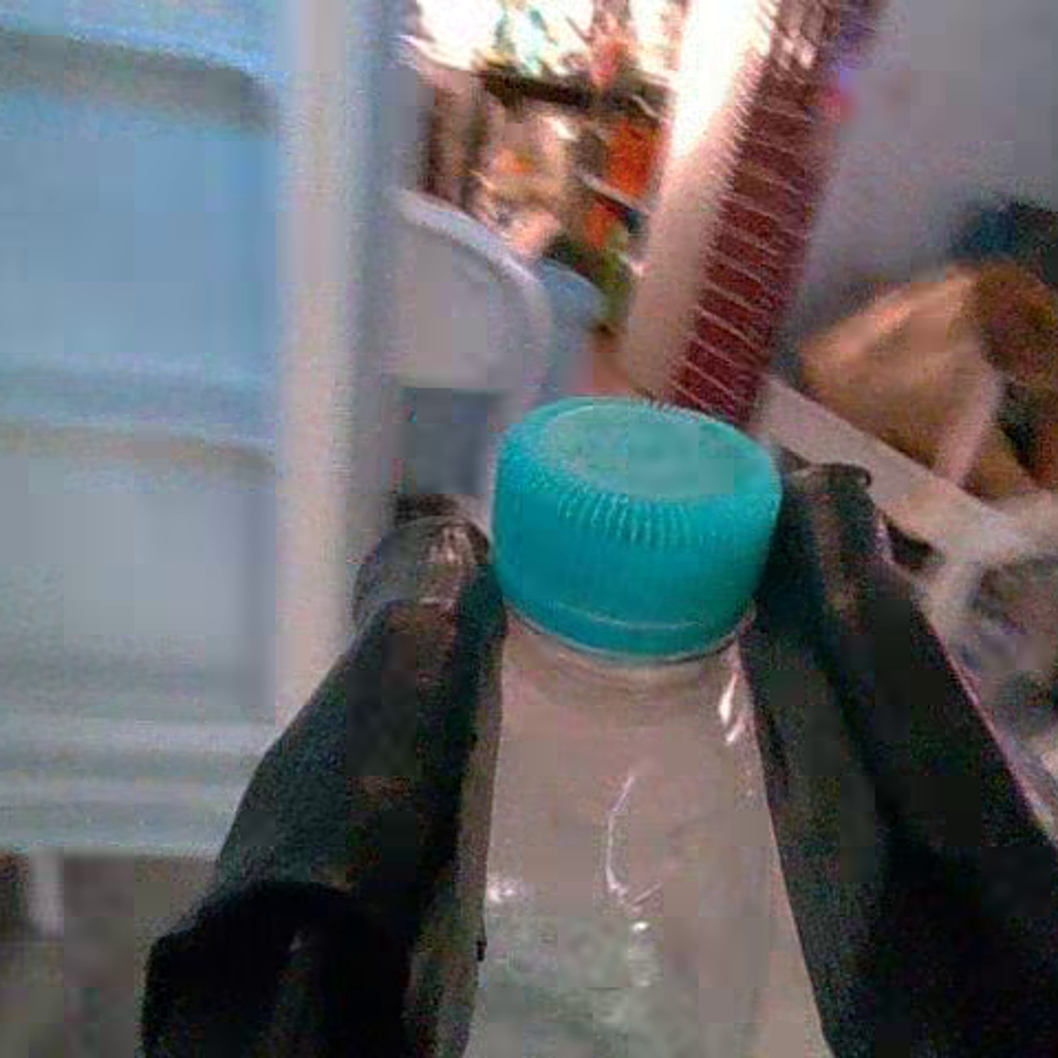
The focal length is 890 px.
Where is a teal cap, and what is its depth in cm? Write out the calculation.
Pixel: (633, 525)
Edges: (495, 496), (764, 563)
Apparent size = √((764 - 495)² + (563 - 496)²) = 277 px
Real size ≈ 2.7 cm
Distance = focal length × real size / apparent size = 890 × 2.7 / 277 = 8.7 cm
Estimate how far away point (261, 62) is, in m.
0.42
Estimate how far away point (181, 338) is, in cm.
48.8
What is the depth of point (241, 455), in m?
0.53
